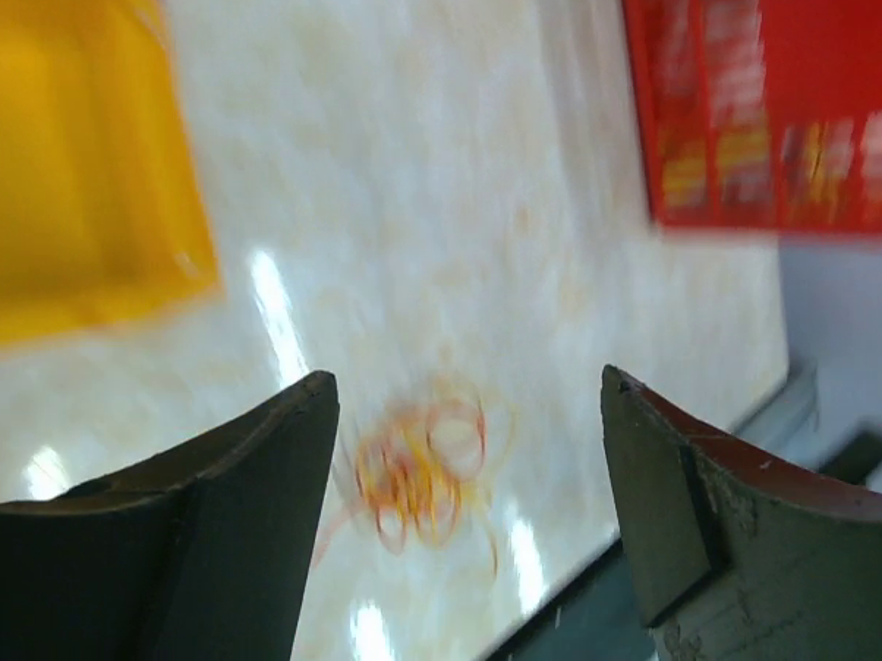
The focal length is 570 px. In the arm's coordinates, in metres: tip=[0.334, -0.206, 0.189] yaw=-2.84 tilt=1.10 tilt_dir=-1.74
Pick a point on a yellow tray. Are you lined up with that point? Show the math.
Yellow tray: at (98, 239)
Spot straight below the gripper: (241, 365)
Gap right in the picture ≈ -0.062 m
Gap up in the picture ≈ 0.054 m
Picture right, in the arm's axes = (cos(yaw), sin(yaw)) = (cos(-2.84), sin(-2.84)) = (-0.955, -0.297)
Picture up, in the arm's axes = (-sin(yaw), cos(yaw)) = (0.297, -0.955)
Move = gap right · picture right + gap up · picture up = -0.062 · (-0.955, -0.297) + 0.054 · (0.297, -0.955) = (0.075, -0.033) m
Target = tip + move = (0.334, -0.206) + (0.075, -0.033) = (0.409, -0.239) m
Length of the move = √(0.075² + (-0.033)²) = 0.082 m
Lined up (within 0.02 m)? 0.082 ≥ 0.02, so no
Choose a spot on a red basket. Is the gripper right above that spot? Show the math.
Red basket: at (780, 66)
Spot straight below the gripper: (241, 365)
Gap right in the picture ≈ 0.306 m
Gap up in the picture ≈ 0.194 m
Picture right, in the arm's axes = (cos(yaw), sin(yaw)) = (cos(-2.84), sin(-2.84)) = (-0.955, -0.297)
Picture up, in the arm's axes = (-sin(yaw), cos(yaw)) = (0.297, -0.955)
Move = gap right · picture right + gap up · picture up = 0.306 · (-0.955, -0.297) + 0.194 · (0.297, -0.955) = (-0.235, -0.276) m
Target = tip + move = (0.334, -0.206) + (-0.235, -0.276) = (0.099, -0.482) m
Length of the move = √((-0.235)² + (-0.276)²) = 0.362 m
Lined up (within 0.02 m)? 0.362 ≥ 0.02, so no
